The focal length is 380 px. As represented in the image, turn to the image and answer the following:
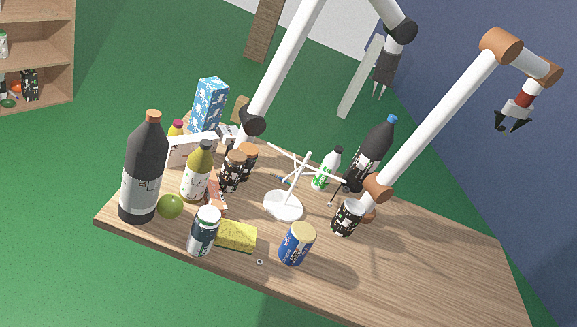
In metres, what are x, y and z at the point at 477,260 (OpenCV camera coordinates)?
(0.665, 0.342, 1.336)

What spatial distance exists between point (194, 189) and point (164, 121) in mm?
1951

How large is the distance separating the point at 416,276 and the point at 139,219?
0.82 m

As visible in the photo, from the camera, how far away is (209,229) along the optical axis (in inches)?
34.38

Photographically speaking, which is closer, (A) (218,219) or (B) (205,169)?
(A) (218,219)

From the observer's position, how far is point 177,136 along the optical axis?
3.668 ft

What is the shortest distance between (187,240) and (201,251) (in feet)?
0.15

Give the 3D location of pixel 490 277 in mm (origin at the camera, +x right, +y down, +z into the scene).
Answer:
(689, 388, 1291)

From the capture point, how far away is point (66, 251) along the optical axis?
1.80m

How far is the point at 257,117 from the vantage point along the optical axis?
3.764 ft

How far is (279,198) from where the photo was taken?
1188 mm

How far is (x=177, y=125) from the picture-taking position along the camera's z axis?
1.11 metres

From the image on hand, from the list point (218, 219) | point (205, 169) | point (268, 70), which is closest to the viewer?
point (218, 219)

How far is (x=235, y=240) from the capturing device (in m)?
0.97

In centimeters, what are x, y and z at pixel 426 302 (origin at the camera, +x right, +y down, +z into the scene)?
(39.8, 40.2, 109.5)

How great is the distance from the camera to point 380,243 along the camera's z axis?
1.22 metres

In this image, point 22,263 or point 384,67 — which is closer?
point 384,67

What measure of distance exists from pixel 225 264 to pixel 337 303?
30.6 cm

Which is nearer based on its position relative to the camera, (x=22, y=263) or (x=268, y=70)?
(x=268, y=70)

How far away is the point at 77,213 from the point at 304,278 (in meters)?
1.50

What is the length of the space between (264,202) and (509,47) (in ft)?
2.53

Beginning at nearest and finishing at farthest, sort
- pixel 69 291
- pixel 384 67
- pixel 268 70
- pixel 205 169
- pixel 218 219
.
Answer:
pixel 218 219 → pixel 205 169 → pixel 268 70 → pixel 384 67 → pixel 69 291

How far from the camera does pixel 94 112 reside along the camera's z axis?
262.1 centimetres
